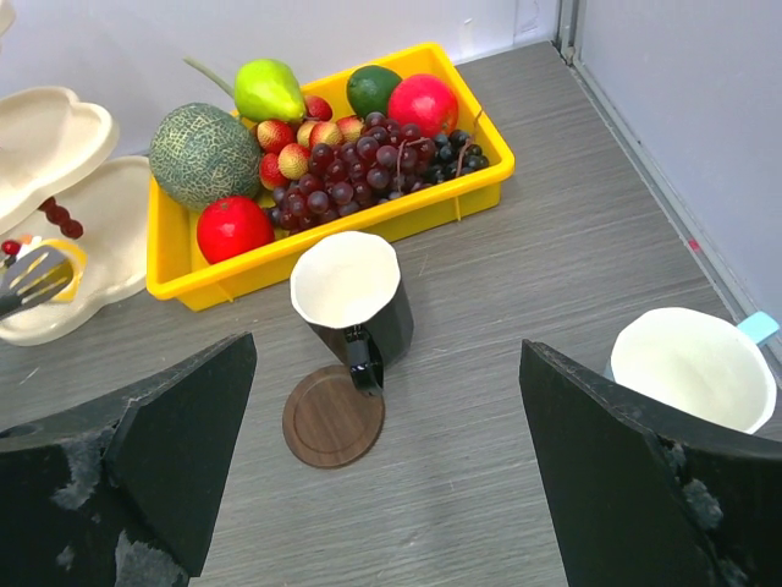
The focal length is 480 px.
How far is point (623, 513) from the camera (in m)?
0.083
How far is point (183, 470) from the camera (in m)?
0.103
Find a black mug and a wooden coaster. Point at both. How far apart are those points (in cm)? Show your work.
Black mug: at (348, 294), depth ~ 36.1 cm
Wooden coaster: at (332, 422), depth ~ 40.1 cm
Gap across the image ~ 10.9 cm
Depth gap = 40.1 - 36.1 = 4.0 cm
Distance = sqrt(gap across the image**2 + depth gap**2) = sqrt(10.9**2 + 4.0**2) = 11.6 cm
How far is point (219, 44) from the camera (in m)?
0.609
